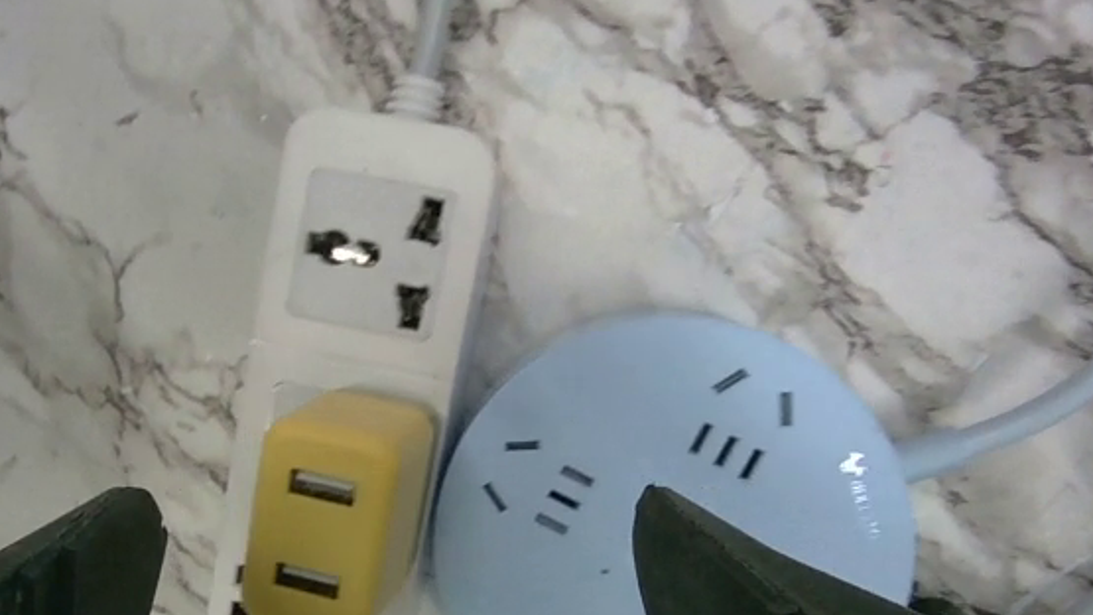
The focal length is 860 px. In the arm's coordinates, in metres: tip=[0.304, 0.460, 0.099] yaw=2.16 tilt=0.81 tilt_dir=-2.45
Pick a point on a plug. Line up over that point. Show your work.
Plug: at (345, 452)
Spot straight below the gripper: (394, 504)
Error right in the picture ≈ -0.008 m
Error up in the picture ≈ 0.009 m
Picture right, in the arm's axes = (cos(yaw), sin(yaw)) = (cos(2.16), sin(2.16)) = (-0.556, 0.831)
Picture up, in the arm's axes = (-sin(yaw), cos(yaw)) = (-0.831, -0.556)
Move = error right × picture right + error up × picture up = -0.008 × (-0.556, 0.831) + 0.009 × (-0.831, -0.556) = (-0.003, -0.012) m
Target = tip + move = (0.304, 0.460) + (-0.003, -0.012) = (0.301, 0.448) m
Distance to move = √((-0.003)² + (-0.012)²) = 0.012 m
Lined up to begin with (within 0.02 m)? 0.012 < 0.02, so yes
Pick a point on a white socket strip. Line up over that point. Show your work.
White socket strip: at (385, 205)
Spot straight below the gripper: (394, 504)
Error right in the picture ≈ -0.007 m
Error up in the picture ≈ 0.059 m
Picture right, in the arm's axes = (cos(yaw), sin(yaw)) = (cos(2.16), sin(2.16)) = (-0.556, 0.831)
Picture up, in the arm's axes = (-sin(yaw), cos(yaw)) = (-0.831, -0.556)
Move = error right × picture right + error up × picture up = -0.007 × (-0.556, 0.831) + 0.059 × (-0.831, -0.556) = (-0.045, -0.039) m
Target = tip + move = (0.304, 0.460) + (-0.045, -0.039) = (0.259, 0.421) m
Distance to move = √((-0.045)² + (-0.039)²) = 0.060 m
Lined up to begin with (within 0.02 m)? 0.060 ≥ 0.02, so no
